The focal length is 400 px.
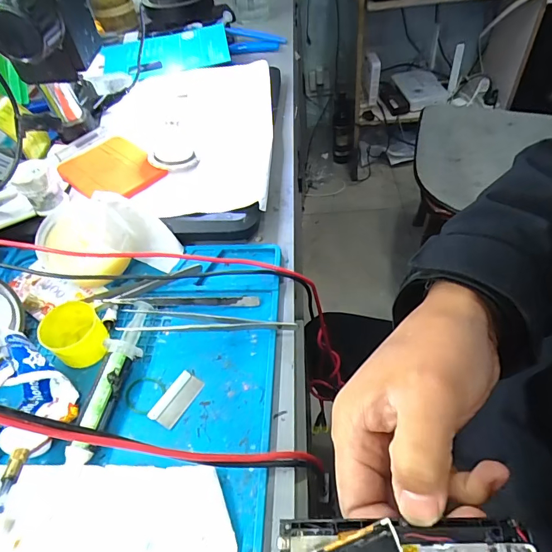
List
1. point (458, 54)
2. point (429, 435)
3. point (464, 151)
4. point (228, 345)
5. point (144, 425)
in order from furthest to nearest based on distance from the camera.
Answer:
point (458, 54) → point (464, 151) → point (228, 345) → point (144, 425) → point (429, 435)

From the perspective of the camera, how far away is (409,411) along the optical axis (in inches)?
6.46

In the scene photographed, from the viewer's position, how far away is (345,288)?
4.274ft

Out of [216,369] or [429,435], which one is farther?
[216,369]

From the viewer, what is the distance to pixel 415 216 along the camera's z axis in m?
1.421

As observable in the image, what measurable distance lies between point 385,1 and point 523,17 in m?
0.519

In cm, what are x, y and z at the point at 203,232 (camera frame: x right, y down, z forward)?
(-6.6, -3.9, 36.7)

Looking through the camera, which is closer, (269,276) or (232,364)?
(232,364)

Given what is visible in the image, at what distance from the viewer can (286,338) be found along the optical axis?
1.027ft

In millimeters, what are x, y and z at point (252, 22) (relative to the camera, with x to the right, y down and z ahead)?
(-40, -434, 687)

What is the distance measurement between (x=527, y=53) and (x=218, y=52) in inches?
51.17

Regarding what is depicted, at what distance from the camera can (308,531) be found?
0.164 meters

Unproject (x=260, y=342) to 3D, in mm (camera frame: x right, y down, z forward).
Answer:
(-12, 51, 309)

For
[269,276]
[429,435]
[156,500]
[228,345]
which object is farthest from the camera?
[269,276]

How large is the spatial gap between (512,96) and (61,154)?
5.030 ft

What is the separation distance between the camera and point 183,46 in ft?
1.866

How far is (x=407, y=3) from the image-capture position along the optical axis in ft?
3.673

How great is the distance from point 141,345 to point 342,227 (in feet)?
3.972

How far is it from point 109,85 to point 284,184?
10.32 inches

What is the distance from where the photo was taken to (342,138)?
1.545 m

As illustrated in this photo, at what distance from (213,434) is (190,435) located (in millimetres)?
15

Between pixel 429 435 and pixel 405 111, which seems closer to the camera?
pixel 429 435

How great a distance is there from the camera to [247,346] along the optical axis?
12.12 inches
